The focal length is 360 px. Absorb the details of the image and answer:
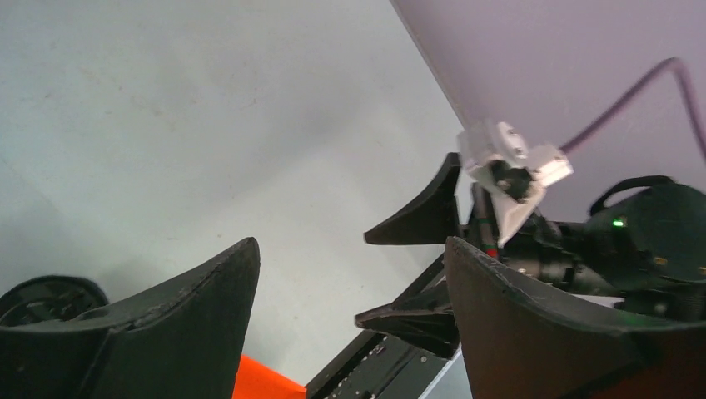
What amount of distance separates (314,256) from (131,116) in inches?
12.51

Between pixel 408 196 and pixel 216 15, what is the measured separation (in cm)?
43.4

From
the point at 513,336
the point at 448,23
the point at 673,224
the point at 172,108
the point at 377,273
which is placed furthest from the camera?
the point at 448,23

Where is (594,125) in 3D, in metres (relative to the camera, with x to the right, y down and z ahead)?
(0.428, -0.134, 0.633)

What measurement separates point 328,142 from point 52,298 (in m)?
0.408

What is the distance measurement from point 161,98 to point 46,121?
13.2 cm

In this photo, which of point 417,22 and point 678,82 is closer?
point 678,82

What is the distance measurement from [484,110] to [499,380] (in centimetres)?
77.0

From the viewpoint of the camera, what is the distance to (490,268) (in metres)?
0.105

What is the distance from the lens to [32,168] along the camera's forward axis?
0.415 m

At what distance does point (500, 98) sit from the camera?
73.9cm

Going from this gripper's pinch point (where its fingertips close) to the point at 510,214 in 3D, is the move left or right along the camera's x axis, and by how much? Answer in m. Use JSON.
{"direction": "right", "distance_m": 0.101}

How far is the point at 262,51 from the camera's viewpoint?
1.887 feet

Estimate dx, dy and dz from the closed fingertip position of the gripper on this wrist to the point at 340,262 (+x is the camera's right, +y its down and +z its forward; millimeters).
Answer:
(-21, 81, 426)

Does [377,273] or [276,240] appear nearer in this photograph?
[276,240]

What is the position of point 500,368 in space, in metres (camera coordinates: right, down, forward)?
(0.038, 0.043, 0.092)

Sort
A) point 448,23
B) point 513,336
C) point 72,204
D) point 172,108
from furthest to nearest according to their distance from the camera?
point 448,23, point 172,108, point 72,204, point 513,336

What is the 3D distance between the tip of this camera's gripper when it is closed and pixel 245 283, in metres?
0.045

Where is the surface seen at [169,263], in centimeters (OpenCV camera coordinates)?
(-24.1, 8.1, 46.3)

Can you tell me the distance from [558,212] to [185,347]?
2.793 ft

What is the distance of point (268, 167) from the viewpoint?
1.793 feet

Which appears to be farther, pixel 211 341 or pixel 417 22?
pixel 417 22

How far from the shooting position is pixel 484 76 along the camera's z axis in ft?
2.416

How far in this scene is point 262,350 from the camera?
498 mm

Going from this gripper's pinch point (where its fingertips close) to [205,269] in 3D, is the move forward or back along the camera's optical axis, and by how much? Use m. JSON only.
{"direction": "back", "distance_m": 0.045}

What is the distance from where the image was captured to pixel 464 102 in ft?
2.596

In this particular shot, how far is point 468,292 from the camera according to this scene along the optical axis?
0.383 ft
